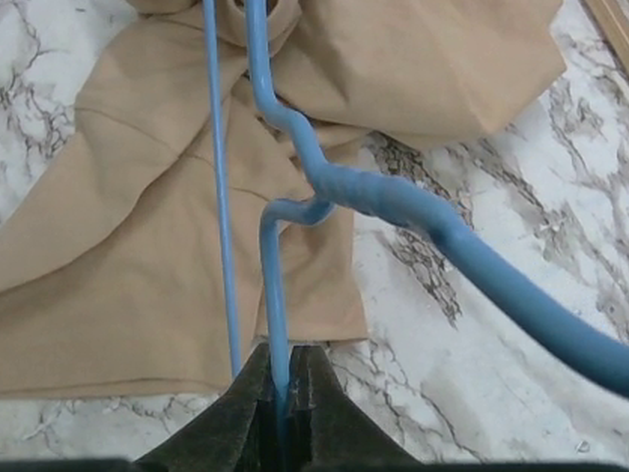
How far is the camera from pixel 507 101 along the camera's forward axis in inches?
14.22

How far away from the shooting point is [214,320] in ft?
1.014

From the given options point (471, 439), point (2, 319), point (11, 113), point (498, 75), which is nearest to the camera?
point (2, 319)

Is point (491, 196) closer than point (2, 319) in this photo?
No

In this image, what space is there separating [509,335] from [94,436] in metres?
0.241

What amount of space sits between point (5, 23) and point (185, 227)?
0.185m

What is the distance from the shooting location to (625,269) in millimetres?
388

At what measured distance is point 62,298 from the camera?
311 mm

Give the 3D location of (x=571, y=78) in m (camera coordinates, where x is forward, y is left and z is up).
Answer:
(0.441, -0.188, 0.114)

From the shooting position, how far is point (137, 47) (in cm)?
33.9

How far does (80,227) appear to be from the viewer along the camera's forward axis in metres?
0.312

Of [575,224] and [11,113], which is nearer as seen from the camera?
[11,113]

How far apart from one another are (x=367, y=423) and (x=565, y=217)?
0.344 m

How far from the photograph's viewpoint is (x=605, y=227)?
397 mm

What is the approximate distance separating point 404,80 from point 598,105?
19.0 centimetres

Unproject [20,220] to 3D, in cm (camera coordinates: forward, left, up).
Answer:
(32.0, 15.9, 0.8)

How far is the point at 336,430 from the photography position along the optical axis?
0.290 ft

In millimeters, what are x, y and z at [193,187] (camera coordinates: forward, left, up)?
(314, 63, 25)

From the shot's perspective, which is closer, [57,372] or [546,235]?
[57,372]

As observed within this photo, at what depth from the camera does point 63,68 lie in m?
0.367

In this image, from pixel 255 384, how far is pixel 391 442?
3.5 cm

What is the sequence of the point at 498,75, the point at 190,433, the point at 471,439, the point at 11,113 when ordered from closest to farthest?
the point at 190,433 < the point at 471,439 < the point at 11,113 < the point at 498,75
